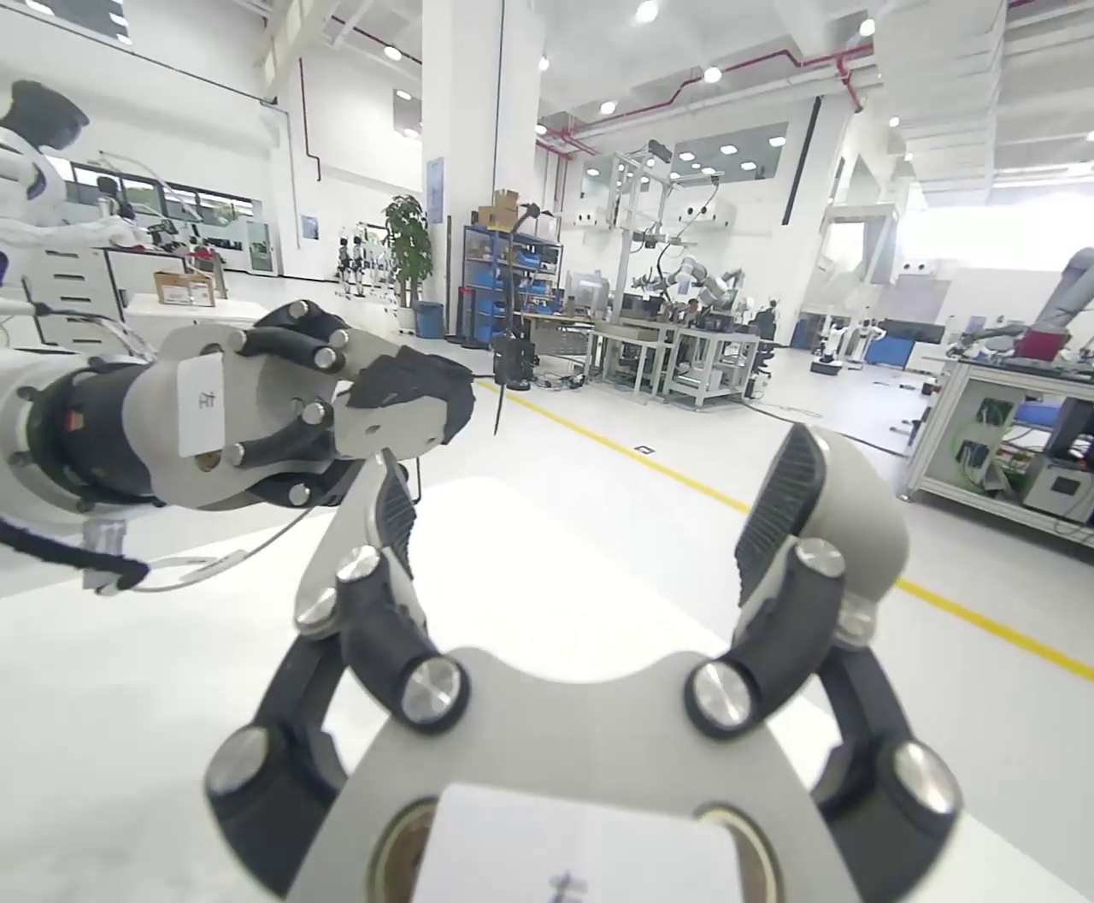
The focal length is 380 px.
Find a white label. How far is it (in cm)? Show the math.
Pixel: (197, 401)
Edge pixels: (199, 355), (202, 454)
Span in the image = √((202 − 199)² + (454 − 355)²) = 99 px
Physical span ≈ 3.8 cm
Depth = focal length × physical span ÷ span in the image = 380 × 3.8 ÷ 99 = 14.6 cm
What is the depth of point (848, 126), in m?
5.332
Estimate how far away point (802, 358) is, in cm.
638.4
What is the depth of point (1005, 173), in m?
5.003
